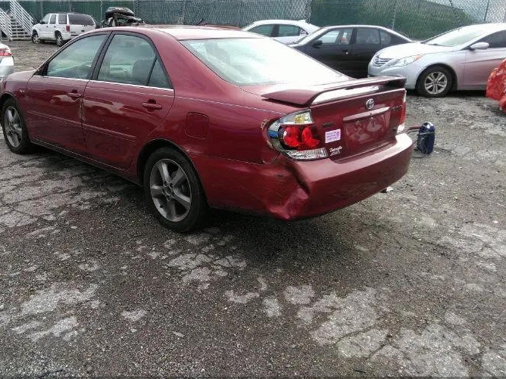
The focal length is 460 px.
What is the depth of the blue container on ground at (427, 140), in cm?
549.0
